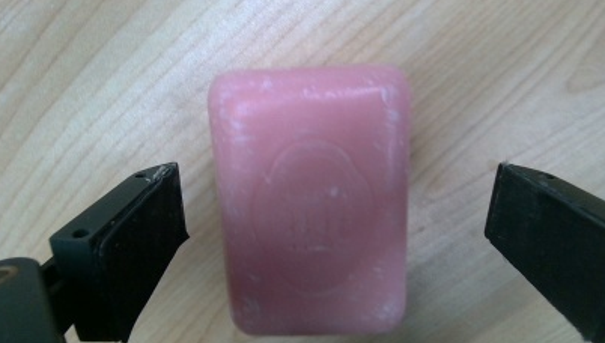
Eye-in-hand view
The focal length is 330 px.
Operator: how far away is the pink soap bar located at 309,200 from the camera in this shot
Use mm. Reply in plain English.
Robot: I'd say 84 millimetres.
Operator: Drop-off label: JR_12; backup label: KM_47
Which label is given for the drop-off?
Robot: The drop-off label is JR_12.
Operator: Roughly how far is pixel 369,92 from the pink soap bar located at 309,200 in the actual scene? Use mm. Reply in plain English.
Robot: Around 31 millimetres.
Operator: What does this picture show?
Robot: A worn pink bar of soap lies on a light wood-grain surface between the dark fingers of a gripper.
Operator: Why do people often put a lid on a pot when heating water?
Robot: A lid keeps heat in, so the water boils sooner.
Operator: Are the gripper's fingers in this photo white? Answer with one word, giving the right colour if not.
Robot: Black
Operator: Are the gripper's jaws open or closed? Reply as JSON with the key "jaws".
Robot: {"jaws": "open"}
